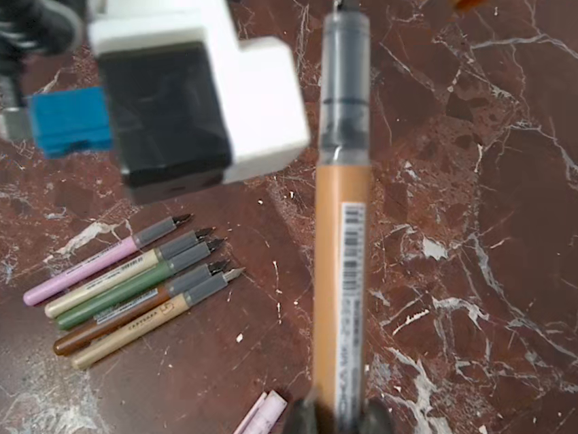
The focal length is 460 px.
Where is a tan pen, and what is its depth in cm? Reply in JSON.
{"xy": [345, 36], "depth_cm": 9.7}
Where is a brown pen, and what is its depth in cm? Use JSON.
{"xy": [128, 311], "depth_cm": 32.0}
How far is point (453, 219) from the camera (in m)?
0.38
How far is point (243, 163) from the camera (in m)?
0.11
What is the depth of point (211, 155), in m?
0.11
